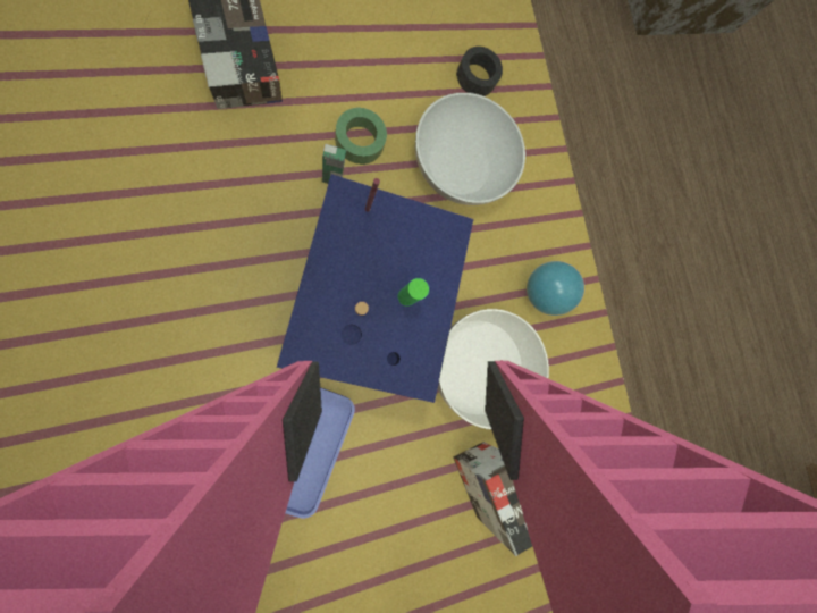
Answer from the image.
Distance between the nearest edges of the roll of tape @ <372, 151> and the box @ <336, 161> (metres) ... 0.02
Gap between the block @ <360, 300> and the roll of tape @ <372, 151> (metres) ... 0.05
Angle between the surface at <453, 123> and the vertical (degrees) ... 44
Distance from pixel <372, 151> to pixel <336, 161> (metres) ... 0.06
